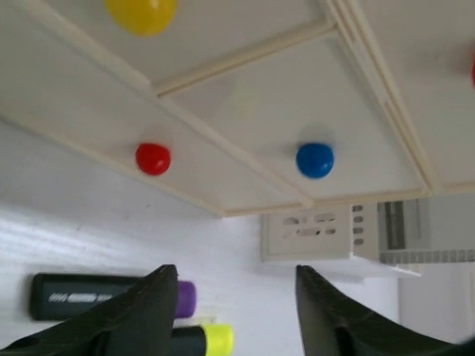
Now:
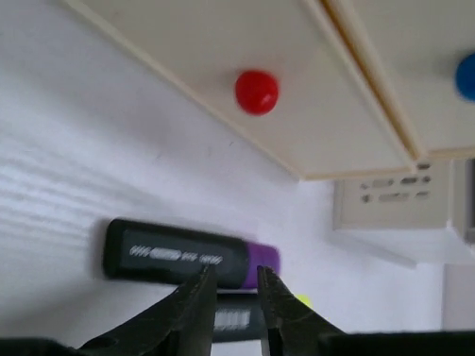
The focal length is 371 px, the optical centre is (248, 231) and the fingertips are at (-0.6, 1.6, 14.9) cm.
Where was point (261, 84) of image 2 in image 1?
[155, 153]
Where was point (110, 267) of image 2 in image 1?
[34, 311]
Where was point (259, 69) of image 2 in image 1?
[152, 142]
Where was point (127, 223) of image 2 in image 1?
[46, 276]
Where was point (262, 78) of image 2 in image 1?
[155, 149]
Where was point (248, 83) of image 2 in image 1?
[144, 153]
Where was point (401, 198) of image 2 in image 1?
[315, 233]
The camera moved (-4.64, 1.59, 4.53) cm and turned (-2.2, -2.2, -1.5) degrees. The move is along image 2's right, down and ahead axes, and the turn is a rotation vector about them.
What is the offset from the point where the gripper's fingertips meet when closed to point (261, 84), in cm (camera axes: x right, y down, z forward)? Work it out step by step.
Same point in image 1: (155, 153)
Lens distortion: small
With the camera's turn undone = (155, 153) rotated by (2.2, 2.2, 1.5) degrees = (171, 137)
Disparity in x = 171 − 261 = -90 px
Pixels from centre = 171 − 248 = -77 px
Depth = (focal length × move right − pixels from centre × move ahead) ÷ disparity = (371 × (-4.64) − (-77) × 4.53) ÷ (-90) = (-1721.44 − (-348.81)) ÷ (-90) = -1372.63 ÷ (-90) = 15.3 cm
Right of the camera = (x − centre x) × depth ÷ focal length = (261 − 248) × 15.3 ÷ 371 = 0.5 cm
Down from the camera = (y − centre y) × depth ÷ focal length = (84 − 231) × 15.3 ÷ 371 = -6.1 cm
Offset = (right, down, depth) − fingertips = (0.5, -6.1, 15.3) − (-0.6, 1.6, 14.9) = (1.1, -7.7, 0.4) cm
Between the fingers? no
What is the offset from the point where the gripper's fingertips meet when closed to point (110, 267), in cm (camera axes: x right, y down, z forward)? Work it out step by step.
Same point in image 1: (34, 311)
Lens distortion: small
With the camera's turn undone = (34, 311) rotated by (2.2, 2.2, 1.5) degrees = (52, 289)
Disparity in x = 52 − 110 = -58 px
Pixels from centre = 52 − 248 = -196 px
Depth = (focal length × move right − pixels from centre × move ahead) ÷ disparity = (371 × (-4.64) − (-196) × 4.53) ÷ (-58) = (-1721.44 − (-887.88)) ÷ (-58) = -833.56 ÷ (-58) = 14.4 cm
Right of the camera = (x − centre x) × depth ÷ focal length = (110 − 248) × 14.4 ÷ 371 = -5.4 cm
Down from the camera = (y − centre y) × depth ÷ focal length = (267 − 231) × 14.4 ÷ 371 = 1.4 cm
Offset = (right, down, depth) − fingertips = (-5.4, 1.4, 14.4) − (-0.6, 1.6, 14.9) = (-4.8, -0.2, -0.5) cm
Between the fingers? maybe
